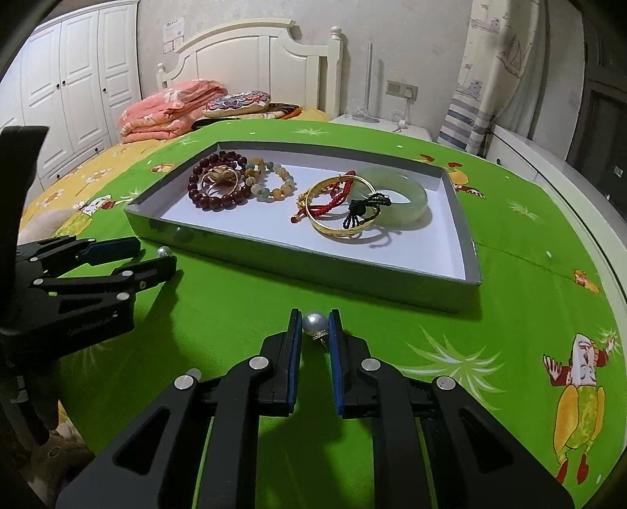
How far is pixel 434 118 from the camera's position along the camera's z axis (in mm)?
1057

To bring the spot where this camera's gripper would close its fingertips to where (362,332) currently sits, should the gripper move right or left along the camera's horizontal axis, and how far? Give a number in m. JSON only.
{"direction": "right", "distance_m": 0.026}

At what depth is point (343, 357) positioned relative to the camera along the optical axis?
0.08 m

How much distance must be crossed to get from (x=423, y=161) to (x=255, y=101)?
1001 mm

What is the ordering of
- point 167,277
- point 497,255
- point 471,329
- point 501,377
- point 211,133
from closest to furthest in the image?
point 501,377
point 471,329
point 167,277
point 497,255
point 211,133

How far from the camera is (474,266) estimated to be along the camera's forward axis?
127mm

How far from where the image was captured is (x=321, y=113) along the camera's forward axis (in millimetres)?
1173

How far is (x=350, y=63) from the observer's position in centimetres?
99.7

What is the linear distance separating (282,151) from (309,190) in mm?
90

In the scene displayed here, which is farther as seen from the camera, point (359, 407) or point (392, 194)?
point (392, 194)

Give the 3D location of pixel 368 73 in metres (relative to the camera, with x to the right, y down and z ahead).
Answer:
(0.290, -1.004, 1.001)

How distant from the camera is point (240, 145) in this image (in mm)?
277

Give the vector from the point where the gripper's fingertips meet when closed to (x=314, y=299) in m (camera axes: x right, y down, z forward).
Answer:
(-0.002, -0.011, 0.018)

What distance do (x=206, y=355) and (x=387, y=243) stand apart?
0.485 ft

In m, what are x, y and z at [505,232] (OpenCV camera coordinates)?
(0.206, -0.028, 0.201)

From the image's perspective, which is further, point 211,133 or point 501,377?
point 211,133

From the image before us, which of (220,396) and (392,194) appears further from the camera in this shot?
(392,194)

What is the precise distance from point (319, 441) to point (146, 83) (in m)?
2.65

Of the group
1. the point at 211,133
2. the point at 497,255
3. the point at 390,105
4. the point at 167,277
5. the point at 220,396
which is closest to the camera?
the point at 220,396

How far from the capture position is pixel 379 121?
3.635 ft

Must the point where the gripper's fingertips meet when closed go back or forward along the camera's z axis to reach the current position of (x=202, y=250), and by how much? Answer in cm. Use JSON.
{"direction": "forward", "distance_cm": 3.7}

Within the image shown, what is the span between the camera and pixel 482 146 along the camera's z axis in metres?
0.67

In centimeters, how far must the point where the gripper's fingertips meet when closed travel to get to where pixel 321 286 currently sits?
3.1

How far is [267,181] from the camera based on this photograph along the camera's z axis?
0.25 meters

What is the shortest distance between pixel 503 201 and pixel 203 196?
1.219 ft

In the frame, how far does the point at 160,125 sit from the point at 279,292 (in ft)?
4.84

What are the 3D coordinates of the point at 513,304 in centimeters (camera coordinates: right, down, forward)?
(15.4, 3.6, 13.8)
